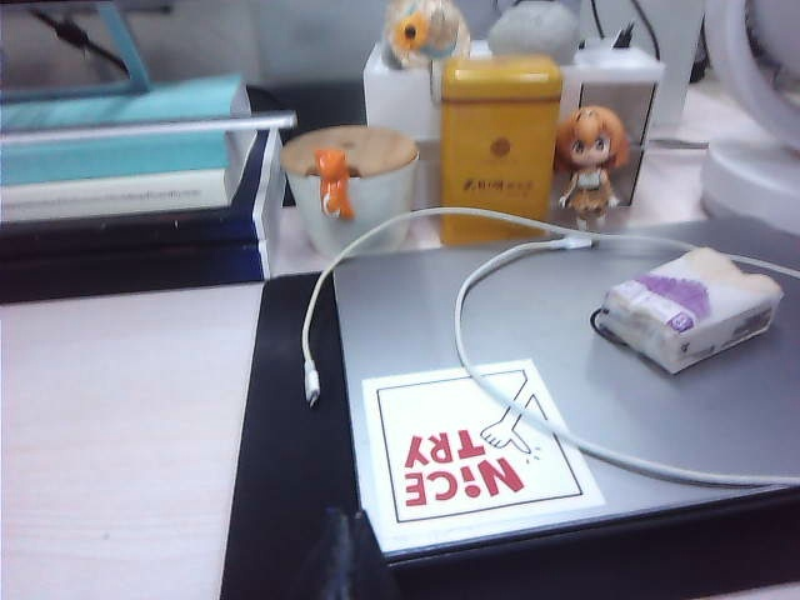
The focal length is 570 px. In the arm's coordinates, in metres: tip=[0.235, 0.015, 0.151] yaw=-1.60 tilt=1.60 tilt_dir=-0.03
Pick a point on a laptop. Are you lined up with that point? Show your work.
Laptop: at (650, 413)
Going straight down, the gripper lands: below the picture
Error right in the picture ≈ 0.116 m
Error up in the picture ≈ 0.143 m
Picture right, in the arm's axes = (cos(yaw), sin(yaw)) = (cos(-1.60), sin(-1.60)) = (-0.029, -1.000)
Picture up, in the arm's axes = (-sin(yaw), cos(yaw)) = (1.000, -0.029)
Move = error right * picture right + error up * picture up = 0.116 * (-0.029, -1.000) + 0.143 * (1.000, -0.029) = (0.140, -0.120) m
Goal = tip + move = (0.235, 0.015) + (0.140, -0.120) = (0.375, -0.105) m
Length of the move = sqrt(0.140^2 + (-0.120)^2) = 0.184 m
Lined up (within 0.02 m)? 0.184 >= 0.02, so no
